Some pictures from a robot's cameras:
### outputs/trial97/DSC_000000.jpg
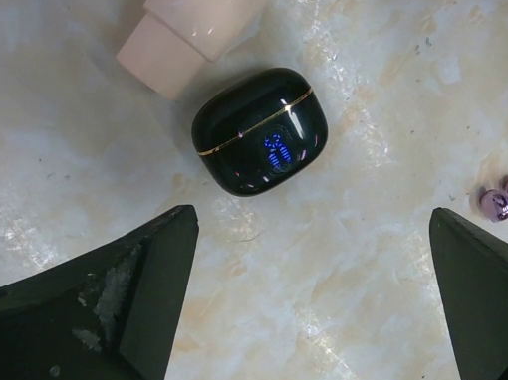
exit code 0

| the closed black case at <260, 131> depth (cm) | 16.7 |
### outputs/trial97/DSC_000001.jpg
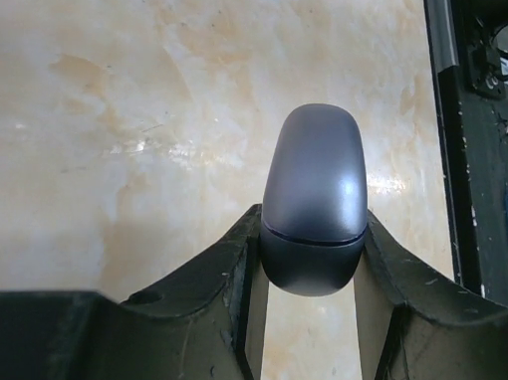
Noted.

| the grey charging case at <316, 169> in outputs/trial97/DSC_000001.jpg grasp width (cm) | 2.7 |
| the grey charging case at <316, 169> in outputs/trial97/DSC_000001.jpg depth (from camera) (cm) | 11.4 |
